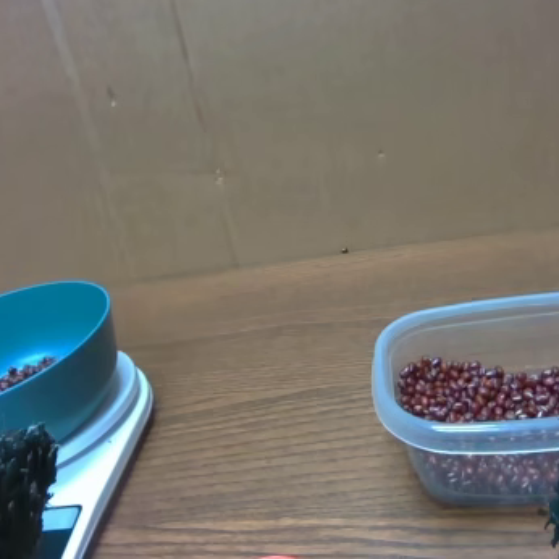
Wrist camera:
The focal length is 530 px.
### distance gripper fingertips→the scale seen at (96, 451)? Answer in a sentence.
Right now, the scale seen at (96, 451) is 31.6 centimetres from the gripper tips.

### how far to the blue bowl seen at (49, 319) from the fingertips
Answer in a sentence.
The gap between the jaw tips and the blue bowl seen at (49, 319) is about 40.8 centimetres.

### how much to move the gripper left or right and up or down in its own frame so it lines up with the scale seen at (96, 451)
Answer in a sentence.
The sideways and vertical offset from the gripper's axis to the scale seen at (96, 451) is 15.0 centimetres to the left and 19.4 centimetres down.

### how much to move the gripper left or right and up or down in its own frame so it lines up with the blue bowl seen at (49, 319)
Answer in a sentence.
The alignment correction needed for the blue bowl seen at (49, 319) in the gripper's frame is 22.3 centimetres to the left and 15.1 centimetres down.

